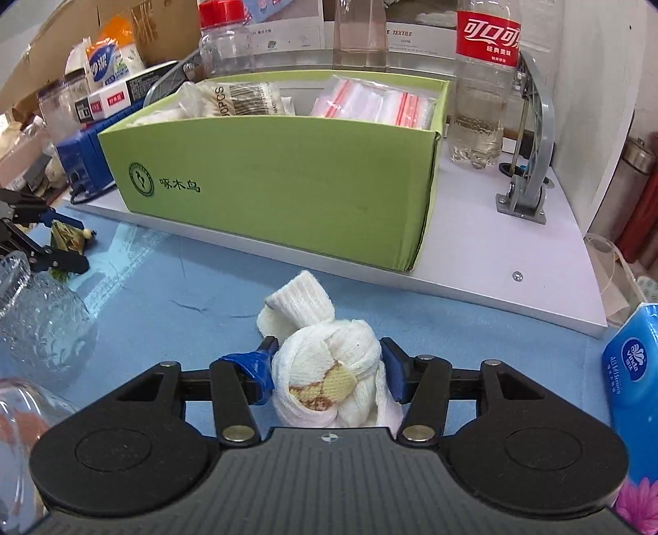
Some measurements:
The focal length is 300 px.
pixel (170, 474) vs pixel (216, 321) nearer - pixel (170, 474)
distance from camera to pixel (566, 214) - 9 inches
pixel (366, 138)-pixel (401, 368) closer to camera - pixel (401, 368)
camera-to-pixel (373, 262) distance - 7 inches
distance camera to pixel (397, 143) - 5 inches
